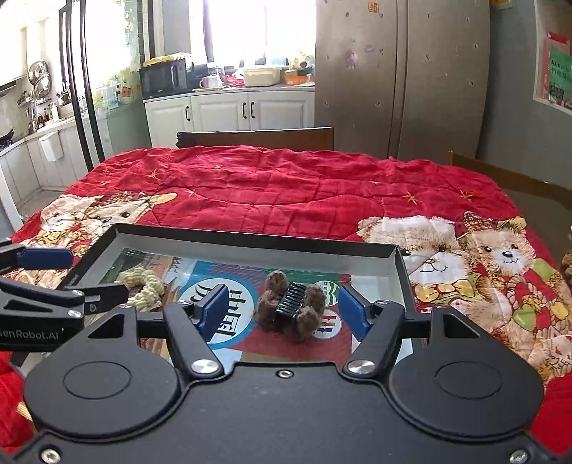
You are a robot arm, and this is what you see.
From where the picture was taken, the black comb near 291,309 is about 18.7 centimetres away.
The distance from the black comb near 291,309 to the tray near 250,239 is 9.4 centimetres.
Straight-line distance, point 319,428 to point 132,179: 54.6 centimetres.
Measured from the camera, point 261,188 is 41.3 centimetres away.
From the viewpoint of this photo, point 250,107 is 163.8 centimetres away.
